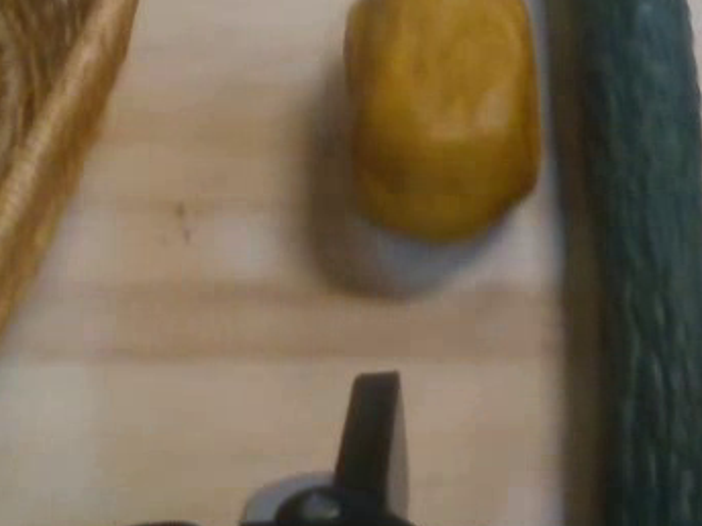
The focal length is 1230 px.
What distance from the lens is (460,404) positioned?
0.342m

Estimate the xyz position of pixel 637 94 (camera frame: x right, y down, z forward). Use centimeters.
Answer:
(8.5, -5.0, 35.8)

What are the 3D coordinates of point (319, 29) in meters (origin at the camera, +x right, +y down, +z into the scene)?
(-0.011, -0.079, 0.412)

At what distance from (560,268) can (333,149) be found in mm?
80

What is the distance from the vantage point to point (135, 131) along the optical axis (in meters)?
0.389

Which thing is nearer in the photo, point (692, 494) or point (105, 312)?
point (692, 494)

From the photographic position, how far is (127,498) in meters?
0.328

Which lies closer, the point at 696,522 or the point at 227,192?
the point at 696,522

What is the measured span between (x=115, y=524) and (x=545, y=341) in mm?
126

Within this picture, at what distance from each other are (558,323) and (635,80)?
76 millimetres

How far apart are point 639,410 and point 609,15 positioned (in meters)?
0.130

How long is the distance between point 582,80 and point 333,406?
129 millimetres

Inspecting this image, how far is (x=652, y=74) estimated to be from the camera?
360mm

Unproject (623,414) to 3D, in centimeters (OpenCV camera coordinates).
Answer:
(7.0, 3.9, 31.7)

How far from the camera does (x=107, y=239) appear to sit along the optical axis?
1.206 ft

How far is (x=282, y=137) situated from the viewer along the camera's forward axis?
1.275 ft

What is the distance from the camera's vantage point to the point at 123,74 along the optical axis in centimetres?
40.0

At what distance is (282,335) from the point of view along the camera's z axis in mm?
352

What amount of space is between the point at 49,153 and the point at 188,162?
0.290 ft

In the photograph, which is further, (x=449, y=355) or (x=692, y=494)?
(x=449, y=355)

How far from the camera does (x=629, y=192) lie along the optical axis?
347 millimetres
